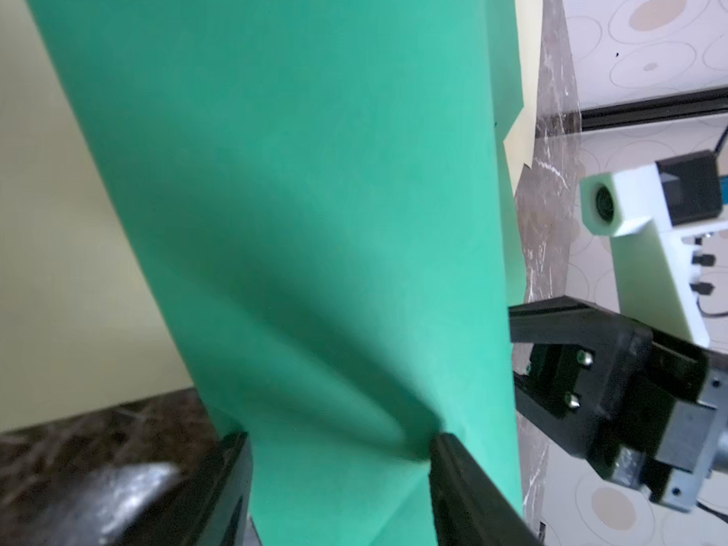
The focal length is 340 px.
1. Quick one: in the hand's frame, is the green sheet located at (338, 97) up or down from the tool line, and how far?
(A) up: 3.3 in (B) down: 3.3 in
A
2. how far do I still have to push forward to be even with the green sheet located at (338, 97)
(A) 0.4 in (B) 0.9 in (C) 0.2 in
B
